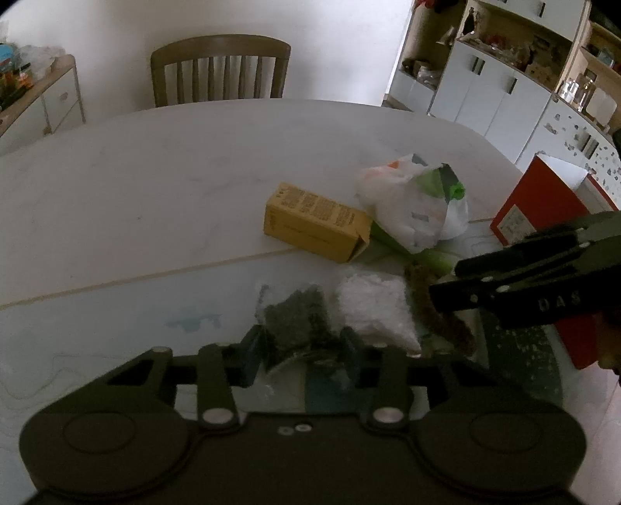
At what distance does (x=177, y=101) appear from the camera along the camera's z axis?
0.838 meters

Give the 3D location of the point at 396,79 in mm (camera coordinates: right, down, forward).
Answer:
(982, -1970, 2468)

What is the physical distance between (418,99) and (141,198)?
9.491ft

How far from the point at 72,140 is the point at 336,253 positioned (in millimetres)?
433

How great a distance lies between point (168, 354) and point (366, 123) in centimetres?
43.1

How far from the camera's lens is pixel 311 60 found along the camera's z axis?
1000 mm

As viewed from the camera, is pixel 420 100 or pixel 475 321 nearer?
pixel 475 321

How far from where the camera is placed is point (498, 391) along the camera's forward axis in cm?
6.3

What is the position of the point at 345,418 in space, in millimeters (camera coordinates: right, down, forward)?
(10, 35, 61)

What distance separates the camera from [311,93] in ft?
3.726

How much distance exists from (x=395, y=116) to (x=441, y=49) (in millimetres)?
2561

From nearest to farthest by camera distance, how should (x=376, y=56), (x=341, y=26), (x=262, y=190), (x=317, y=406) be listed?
(x=317, y=406) → (x=262, y=190) → (x=341, y=26) → (x=376, y=56)

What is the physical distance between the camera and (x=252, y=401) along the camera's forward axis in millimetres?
156

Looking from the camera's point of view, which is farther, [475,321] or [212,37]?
[212,37]

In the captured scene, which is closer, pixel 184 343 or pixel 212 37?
pixel 184 343

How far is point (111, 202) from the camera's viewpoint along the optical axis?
24.0 centimetres

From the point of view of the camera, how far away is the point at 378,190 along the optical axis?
8.05 inches

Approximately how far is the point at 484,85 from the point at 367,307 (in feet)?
8.016

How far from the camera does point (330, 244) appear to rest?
0.713ft

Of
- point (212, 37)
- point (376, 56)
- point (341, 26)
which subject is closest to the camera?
point (212, 37)

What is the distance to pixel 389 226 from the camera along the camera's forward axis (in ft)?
0.678

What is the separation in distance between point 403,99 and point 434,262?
2999 millimetres

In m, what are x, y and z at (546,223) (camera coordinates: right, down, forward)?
(0.245, -0.045, 0.214)
